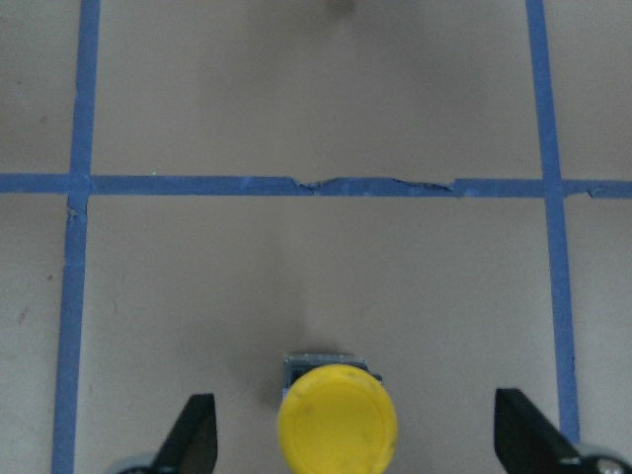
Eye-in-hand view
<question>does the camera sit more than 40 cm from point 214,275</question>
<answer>no</answer>
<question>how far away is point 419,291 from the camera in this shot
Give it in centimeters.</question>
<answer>Its depth is about 22.6 cm.</answer>
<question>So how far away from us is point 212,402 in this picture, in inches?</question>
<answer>Around 5.6 in.</answer>
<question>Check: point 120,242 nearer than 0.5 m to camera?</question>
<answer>yes</answer>
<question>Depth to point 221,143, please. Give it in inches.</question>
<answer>9.1 in or so.</answer>
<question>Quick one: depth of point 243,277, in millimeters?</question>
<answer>Approximately 223 mm.</answer>
